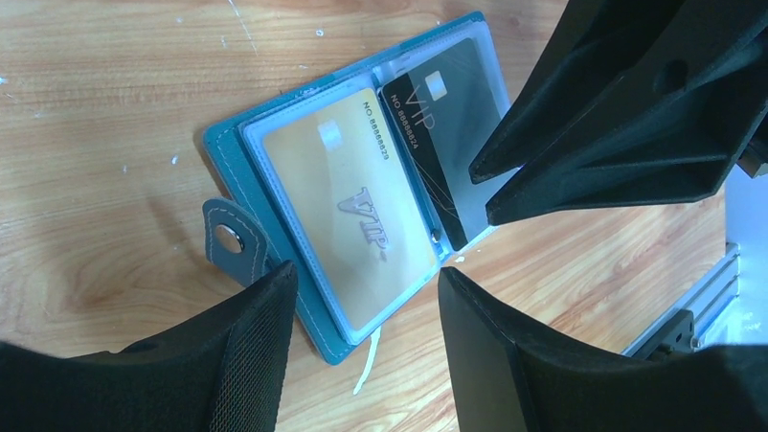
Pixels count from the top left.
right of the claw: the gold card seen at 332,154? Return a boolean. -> False
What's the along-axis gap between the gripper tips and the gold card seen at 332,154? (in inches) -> 1.6 in.
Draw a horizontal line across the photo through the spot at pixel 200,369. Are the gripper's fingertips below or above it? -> Above.
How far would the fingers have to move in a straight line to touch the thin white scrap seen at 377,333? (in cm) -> 5.2 cm.
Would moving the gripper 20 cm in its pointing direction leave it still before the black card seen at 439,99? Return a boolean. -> False
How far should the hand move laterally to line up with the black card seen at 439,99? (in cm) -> Right: 3.0 cm.
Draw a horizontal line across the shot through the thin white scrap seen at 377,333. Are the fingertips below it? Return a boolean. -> False.
